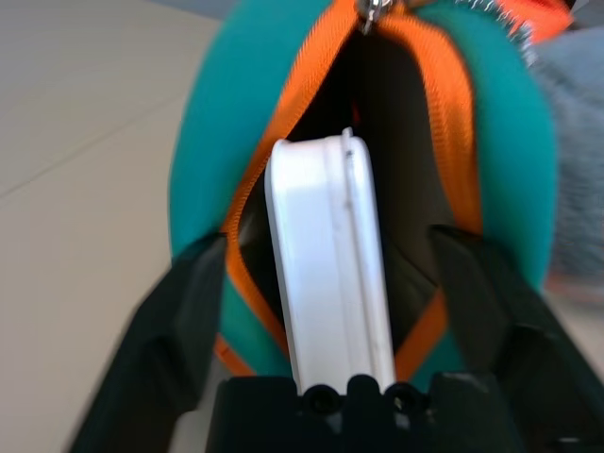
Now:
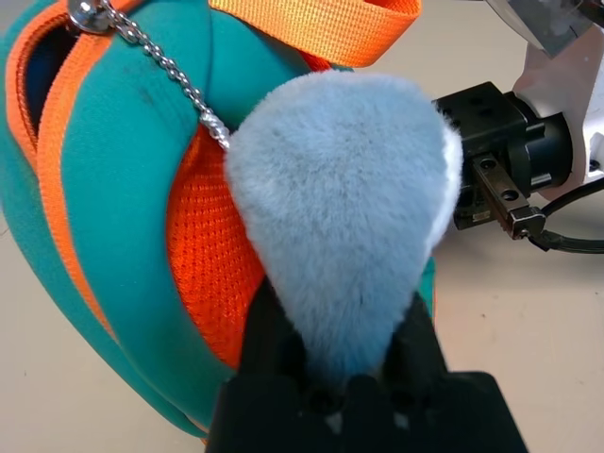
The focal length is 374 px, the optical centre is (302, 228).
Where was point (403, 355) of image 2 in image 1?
on the gripper
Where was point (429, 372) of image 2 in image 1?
on the gripper
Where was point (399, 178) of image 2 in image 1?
out of view
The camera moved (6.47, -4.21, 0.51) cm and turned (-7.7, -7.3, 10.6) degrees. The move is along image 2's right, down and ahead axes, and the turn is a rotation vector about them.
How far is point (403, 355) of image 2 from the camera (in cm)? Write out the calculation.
In image 1: it moves with the camera, so can't triangulate
Depth ≈ 7.5 cm
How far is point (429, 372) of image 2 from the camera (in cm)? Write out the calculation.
In image 1: it moves with the camera, so can't triangulate
Depth ≈ 7.1 cm
